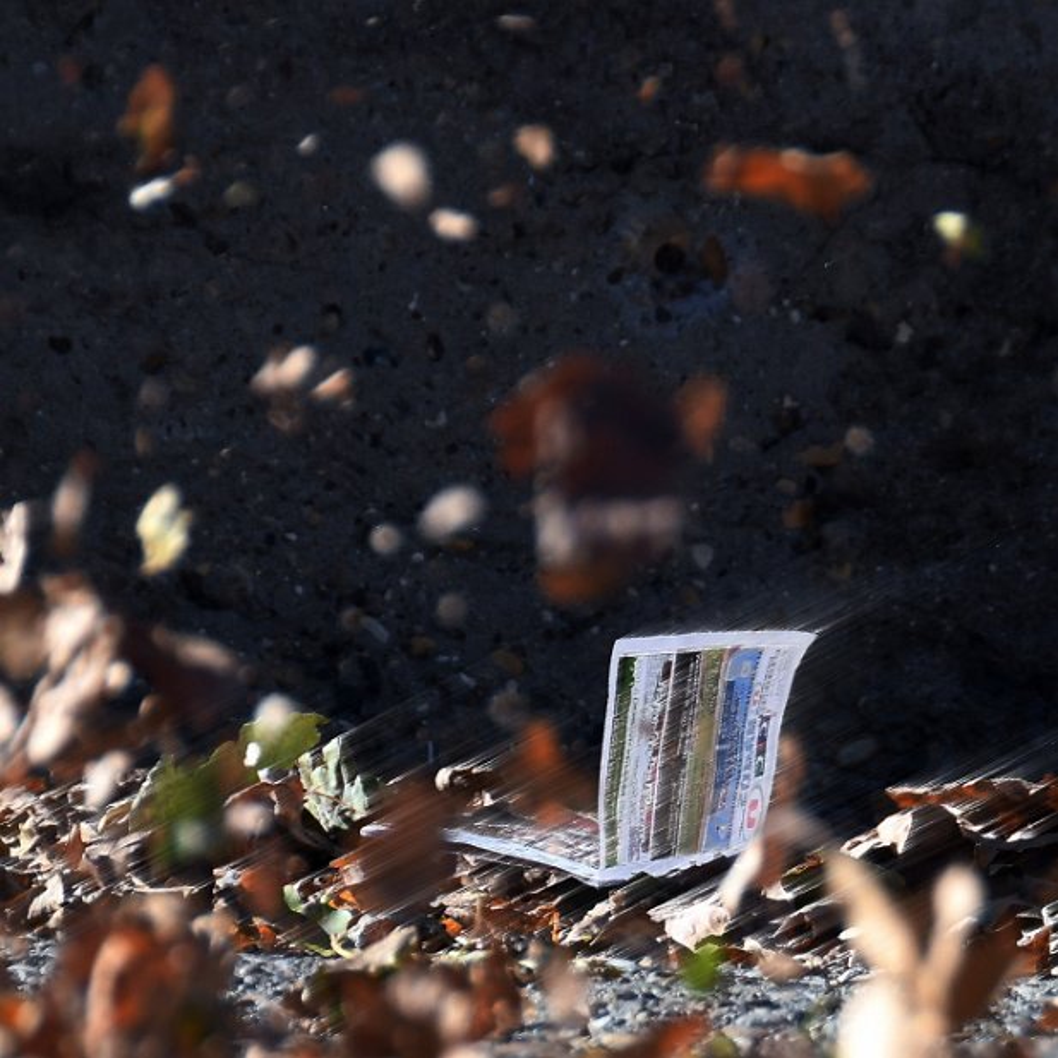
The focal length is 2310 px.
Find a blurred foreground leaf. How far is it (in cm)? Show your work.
Location: (213, 786)
Opposite edges: (155, 834), (316, 714)
Apparent size = sqrt((316 - 155)^2 + (834 - 714)^2) = 201 px
Actual size: about 11.8 cm
Depth = focal length * actual size / apparent size = 2310 * 11.8 / 201 = 135.6 cm
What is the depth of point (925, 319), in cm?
134.6
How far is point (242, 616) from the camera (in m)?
1.39
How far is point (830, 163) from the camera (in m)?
1.34
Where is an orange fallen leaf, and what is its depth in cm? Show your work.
Location: (602, 467)
Opposite edges: (578, 602), (619, 364)
Apparent size = sqrt((619 - 578)^2 + (602 - 364)^2) = 242 px
Actual size: about 14.3 cm
Depth = focal length * actual size / apparent size = 2310 * 14.3 / 242 = 136.5 cm
